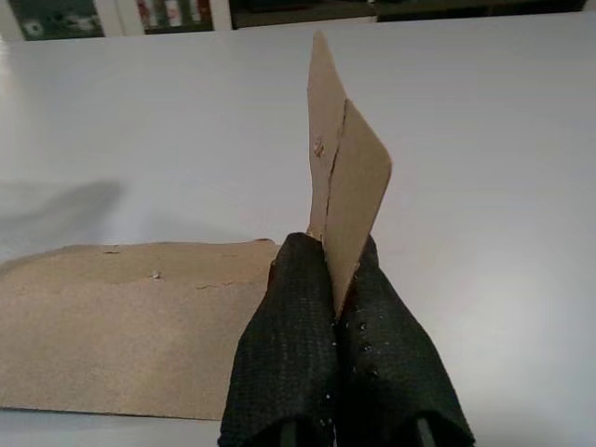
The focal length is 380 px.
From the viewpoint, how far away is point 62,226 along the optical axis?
0.16 metres

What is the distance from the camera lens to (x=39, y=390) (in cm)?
10.5

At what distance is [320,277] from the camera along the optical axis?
7.2 cm

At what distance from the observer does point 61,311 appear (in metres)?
0.12

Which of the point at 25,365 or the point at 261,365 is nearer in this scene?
the point at 261,365

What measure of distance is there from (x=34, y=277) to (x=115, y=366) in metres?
0.06

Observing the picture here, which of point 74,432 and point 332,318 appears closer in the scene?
point 332,318

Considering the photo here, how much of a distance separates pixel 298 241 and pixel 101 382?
7.1 cm

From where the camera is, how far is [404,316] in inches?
2.45

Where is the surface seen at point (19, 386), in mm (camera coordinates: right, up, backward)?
(-80, -48, -107)

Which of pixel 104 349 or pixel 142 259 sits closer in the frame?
pixel 104 349

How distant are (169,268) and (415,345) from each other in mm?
102

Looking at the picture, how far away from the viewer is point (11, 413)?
10.3cm

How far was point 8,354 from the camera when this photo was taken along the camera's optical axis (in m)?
0.11

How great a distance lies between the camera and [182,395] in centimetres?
10.0

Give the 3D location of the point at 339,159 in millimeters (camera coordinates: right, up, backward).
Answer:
(8, 11, -72)

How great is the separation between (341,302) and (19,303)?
0.385 ft

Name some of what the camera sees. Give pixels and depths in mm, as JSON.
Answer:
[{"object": "brown cardboard", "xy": [141, 326], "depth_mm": 115}]
